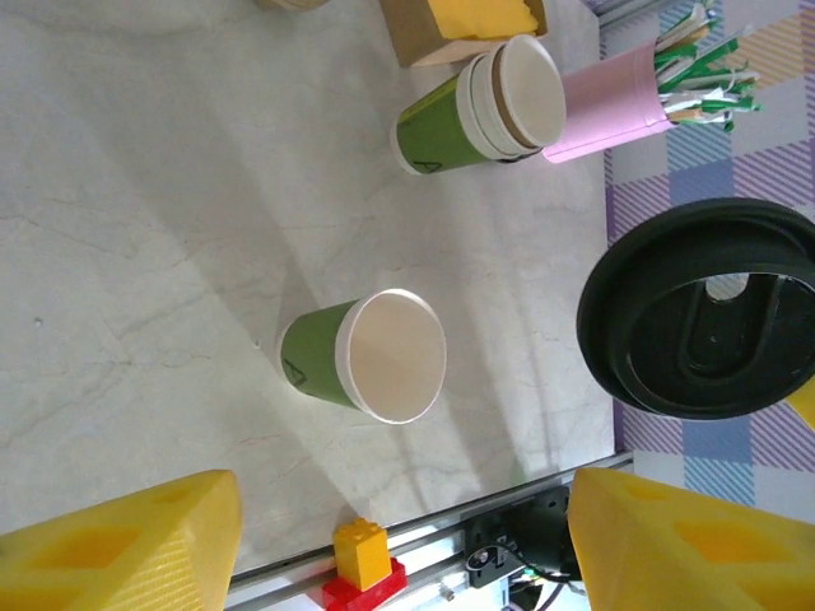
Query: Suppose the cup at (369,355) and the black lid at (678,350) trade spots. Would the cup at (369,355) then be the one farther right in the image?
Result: yes
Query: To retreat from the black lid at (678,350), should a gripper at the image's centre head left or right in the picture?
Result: left
